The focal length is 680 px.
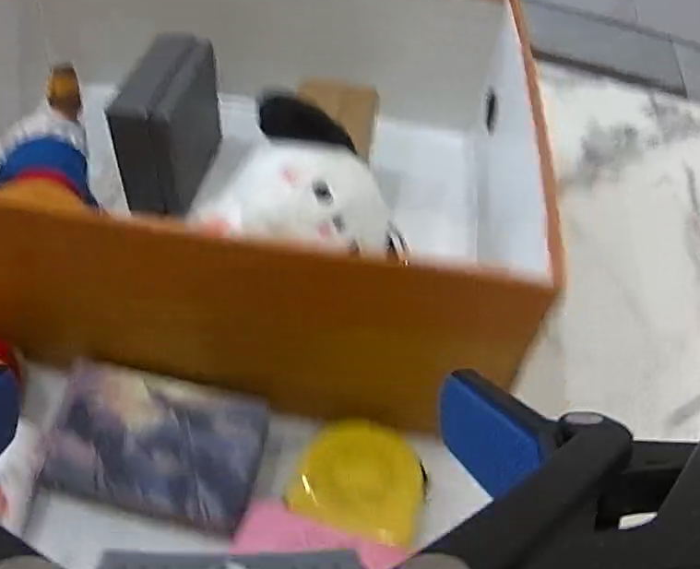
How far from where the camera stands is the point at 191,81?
0.328m

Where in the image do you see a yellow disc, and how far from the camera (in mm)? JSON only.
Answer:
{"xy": [354, 480], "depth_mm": 267}

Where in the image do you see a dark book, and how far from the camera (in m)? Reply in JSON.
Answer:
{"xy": [156, 448], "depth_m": 0.261}

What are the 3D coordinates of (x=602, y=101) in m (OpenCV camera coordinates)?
(0.189, -0.128, 0.473)

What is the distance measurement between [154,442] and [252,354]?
0.177 feet

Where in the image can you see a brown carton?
(340, 107)

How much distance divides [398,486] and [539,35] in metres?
1.197

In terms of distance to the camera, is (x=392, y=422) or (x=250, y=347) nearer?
(x=250, y=347)

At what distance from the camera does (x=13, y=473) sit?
246 millimetres

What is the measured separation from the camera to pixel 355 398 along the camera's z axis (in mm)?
278

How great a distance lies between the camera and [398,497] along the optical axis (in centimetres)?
26.5

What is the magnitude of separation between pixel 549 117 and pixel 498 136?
0.123 metres

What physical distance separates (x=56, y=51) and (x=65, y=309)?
0.751ft

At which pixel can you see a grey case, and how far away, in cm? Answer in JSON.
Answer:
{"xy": [165, 135], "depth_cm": 31.3}

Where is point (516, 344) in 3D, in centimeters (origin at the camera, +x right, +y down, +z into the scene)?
(5.9, 2.1, 23.7)

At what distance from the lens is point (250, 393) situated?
28.6cm

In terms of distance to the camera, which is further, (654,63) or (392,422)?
(654,63)

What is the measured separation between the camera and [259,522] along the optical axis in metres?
0.250

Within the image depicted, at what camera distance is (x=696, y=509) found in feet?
0.239

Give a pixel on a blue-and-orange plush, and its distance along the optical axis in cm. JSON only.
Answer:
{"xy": [41, 167], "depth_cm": 30.5}

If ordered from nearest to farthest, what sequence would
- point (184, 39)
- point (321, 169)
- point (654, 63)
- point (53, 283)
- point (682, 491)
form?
point (682, 491) → point (53, 283) → point (321, 169) → point (184, 39) → point (654, 63)

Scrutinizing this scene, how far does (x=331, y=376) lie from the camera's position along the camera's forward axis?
0.267 m

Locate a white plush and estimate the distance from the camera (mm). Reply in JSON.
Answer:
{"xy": [299, 190], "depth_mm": 280}
